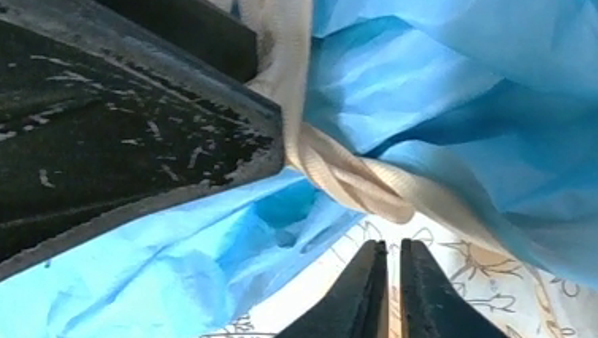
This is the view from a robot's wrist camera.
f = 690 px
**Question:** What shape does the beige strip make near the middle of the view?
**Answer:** It is twisted around itself like a loose rope.

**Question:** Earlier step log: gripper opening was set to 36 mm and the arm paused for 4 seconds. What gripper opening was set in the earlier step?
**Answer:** The gripper opening was set to 36 mm.

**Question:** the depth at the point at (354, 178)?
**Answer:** The point at (354, 178) sits about 15.0cm away.

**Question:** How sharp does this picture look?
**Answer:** A little soft and grainy

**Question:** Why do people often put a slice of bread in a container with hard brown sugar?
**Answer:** The sugar takes up moisture from the bread and becomes soft again.

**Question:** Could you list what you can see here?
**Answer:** There's a scuffed black object, a twisted beige strip of material, crinkled blue sheeting, a pale patterned surface and a pair of dark gripper fingers.

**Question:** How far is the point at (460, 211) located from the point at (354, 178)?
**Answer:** Roughly 2.4cm.

